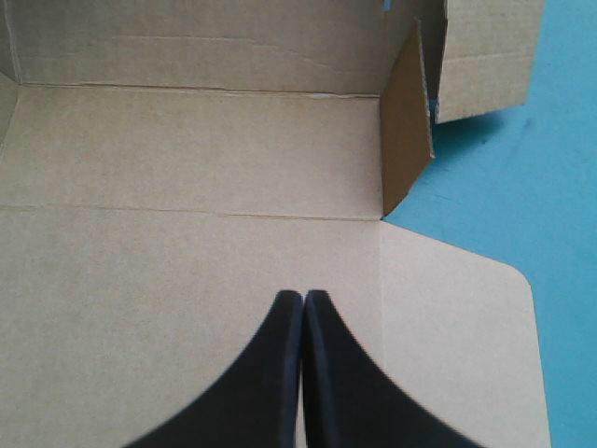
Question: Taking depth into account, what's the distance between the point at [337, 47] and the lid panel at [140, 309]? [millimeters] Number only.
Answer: 225

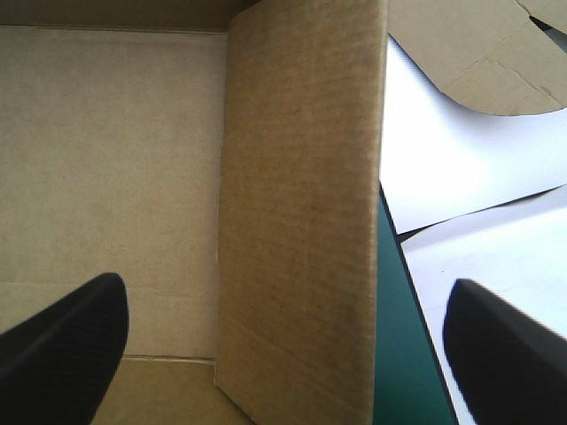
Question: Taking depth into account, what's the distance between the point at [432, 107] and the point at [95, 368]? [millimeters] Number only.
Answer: 267

